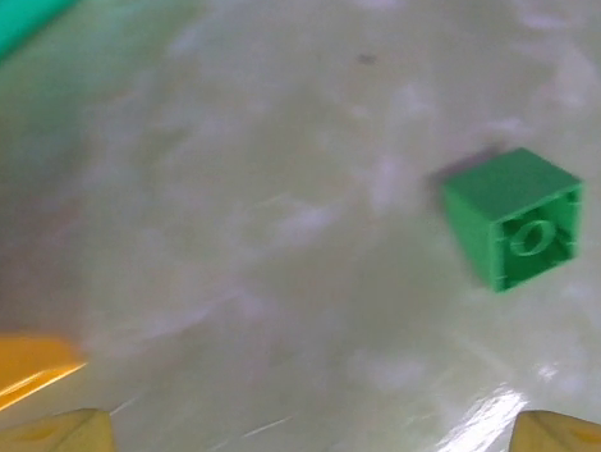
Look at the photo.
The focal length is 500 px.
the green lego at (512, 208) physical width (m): 0.040
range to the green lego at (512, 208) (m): 0.150
